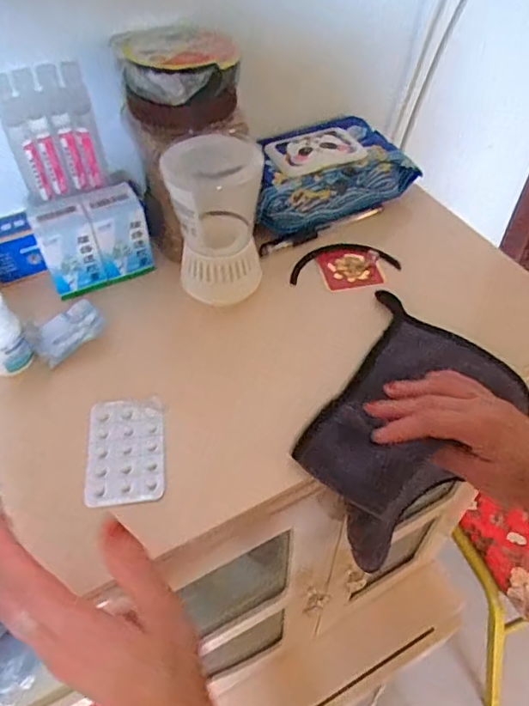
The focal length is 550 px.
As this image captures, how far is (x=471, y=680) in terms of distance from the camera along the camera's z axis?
3.578 feet

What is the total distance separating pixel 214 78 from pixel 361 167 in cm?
18.7

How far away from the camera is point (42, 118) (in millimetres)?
441

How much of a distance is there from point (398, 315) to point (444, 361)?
56mm

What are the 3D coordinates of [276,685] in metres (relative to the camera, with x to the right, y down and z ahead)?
(0.018, 0.523, 0.860)

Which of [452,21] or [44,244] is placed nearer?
[44,244]

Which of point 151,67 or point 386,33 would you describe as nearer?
point 151,67

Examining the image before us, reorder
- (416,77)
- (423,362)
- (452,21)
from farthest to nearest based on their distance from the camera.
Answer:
(416,77) > (452,21) > (423,362)

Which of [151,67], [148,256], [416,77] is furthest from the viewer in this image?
[416,77]

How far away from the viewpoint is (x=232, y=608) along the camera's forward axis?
598 mm

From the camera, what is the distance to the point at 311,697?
2.884 ft

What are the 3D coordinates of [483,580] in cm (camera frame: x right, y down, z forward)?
(38.8, 40.3, 97.1)

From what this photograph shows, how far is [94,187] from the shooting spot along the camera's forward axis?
0.483 meters

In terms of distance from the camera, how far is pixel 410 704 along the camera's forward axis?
1.051 metres

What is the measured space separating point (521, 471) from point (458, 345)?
0.122 meters

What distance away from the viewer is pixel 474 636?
1.067m

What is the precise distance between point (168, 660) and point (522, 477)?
0.242 meters

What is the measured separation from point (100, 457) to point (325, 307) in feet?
0.769

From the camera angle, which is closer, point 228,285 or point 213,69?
point 213,69

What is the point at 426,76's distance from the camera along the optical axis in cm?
78.4

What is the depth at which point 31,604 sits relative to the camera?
0.871ft

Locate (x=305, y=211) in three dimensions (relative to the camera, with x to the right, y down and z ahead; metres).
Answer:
(0.040, -0.138, 0.533)

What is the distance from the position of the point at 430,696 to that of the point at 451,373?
0.940 metres
